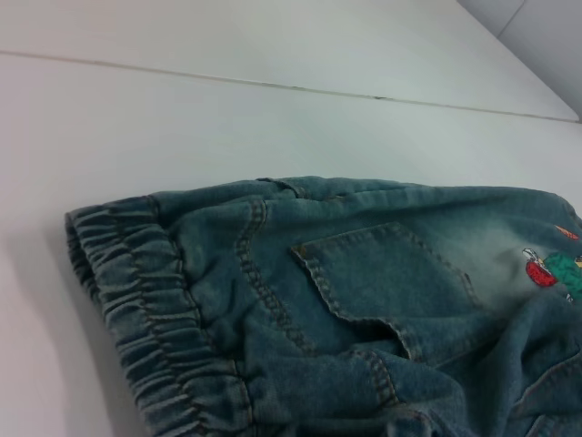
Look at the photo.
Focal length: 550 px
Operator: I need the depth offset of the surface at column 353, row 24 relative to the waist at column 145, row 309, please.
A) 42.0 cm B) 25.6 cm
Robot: A
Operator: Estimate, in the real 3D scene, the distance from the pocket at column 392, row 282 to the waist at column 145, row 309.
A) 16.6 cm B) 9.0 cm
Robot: A
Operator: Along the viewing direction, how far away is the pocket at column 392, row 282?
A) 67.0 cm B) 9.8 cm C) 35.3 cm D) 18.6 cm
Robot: C
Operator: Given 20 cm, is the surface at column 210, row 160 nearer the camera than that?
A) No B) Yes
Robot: A
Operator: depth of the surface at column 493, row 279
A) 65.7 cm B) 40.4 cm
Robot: B
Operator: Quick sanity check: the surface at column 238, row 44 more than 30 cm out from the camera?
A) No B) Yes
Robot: B
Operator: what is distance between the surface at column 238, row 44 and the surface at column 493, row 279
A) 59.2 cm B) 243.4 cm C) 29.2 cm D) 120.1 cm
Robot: C
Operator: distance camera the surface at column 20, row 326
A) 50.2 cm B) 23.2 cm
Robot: B
